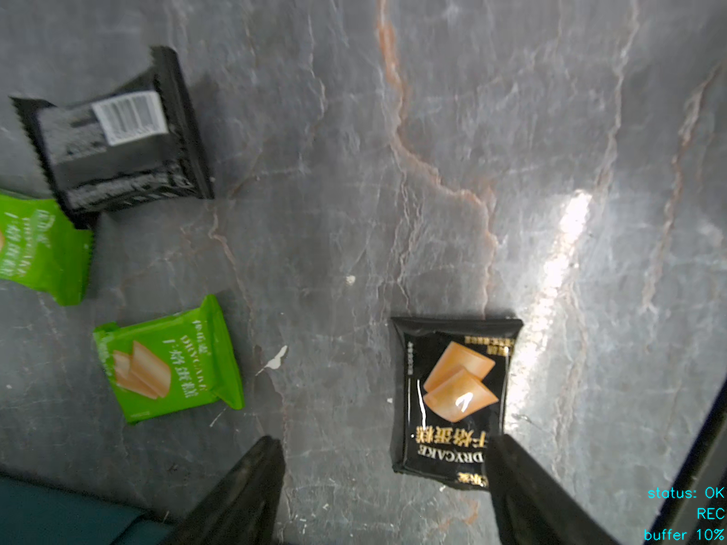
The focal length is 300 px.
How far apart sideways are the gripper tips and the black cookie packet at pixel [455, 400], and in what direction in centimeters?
Best guess: 3.0 centimeters right.
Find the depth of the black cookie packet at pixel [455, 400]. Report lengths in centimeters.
Looks like 12.7 centimeters.
